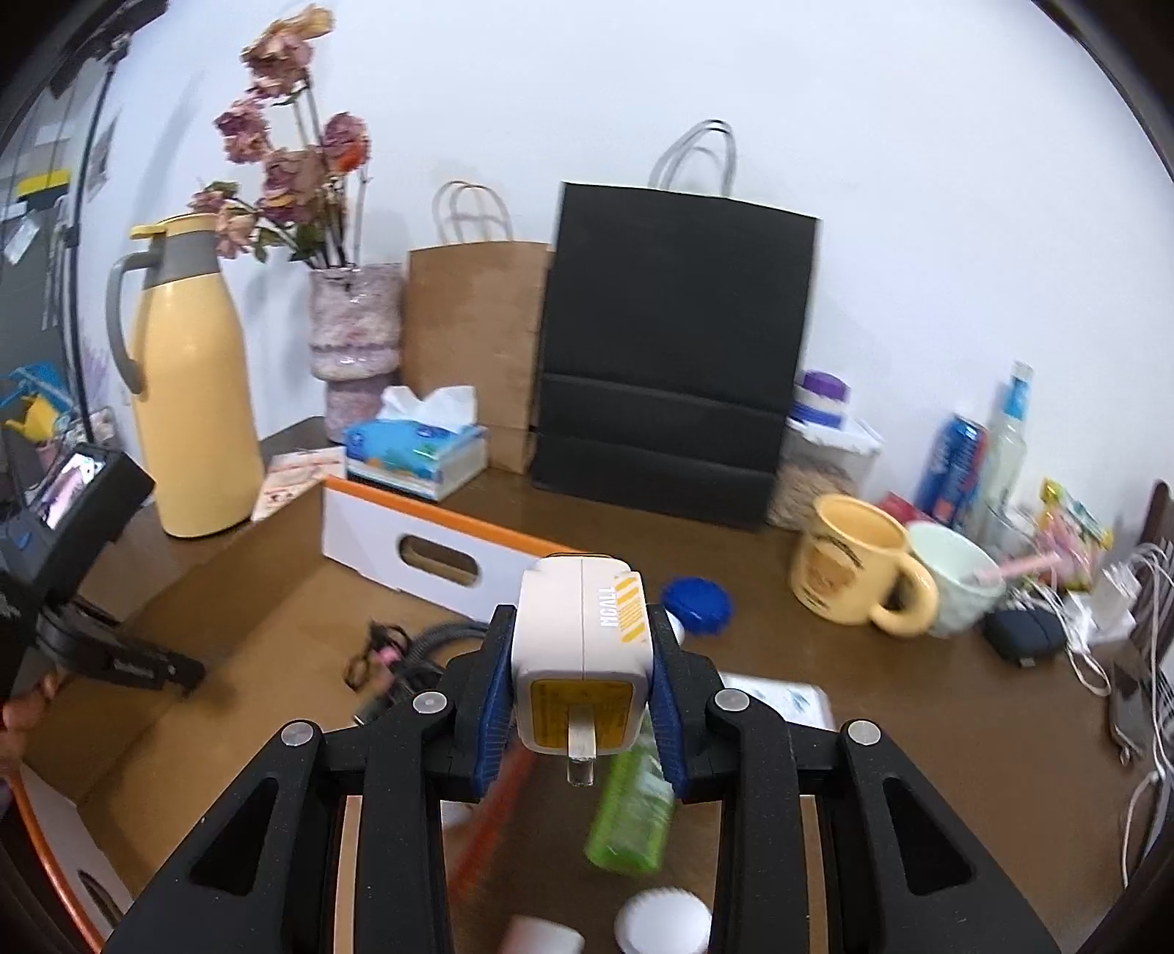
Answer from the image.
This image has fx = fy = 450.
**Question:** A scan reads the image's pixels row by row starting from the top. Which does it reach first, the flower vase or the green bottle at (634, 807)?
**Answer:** the flower vase

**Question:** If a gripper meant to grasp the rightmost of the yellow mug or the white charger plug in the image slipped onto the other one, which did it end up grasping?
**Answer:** the white charger plug

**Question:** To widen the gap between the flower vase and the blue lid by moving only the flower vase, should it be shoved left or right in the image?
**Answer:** left

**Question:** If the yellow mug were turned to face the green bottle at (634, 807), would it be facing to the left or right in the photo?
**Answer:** left

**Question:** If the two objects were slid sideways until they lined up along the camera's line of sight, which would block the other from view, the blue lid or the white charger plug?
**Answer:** the white charger plug

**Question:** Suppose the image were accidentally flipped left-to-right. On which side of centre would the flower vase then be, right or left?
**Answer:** right

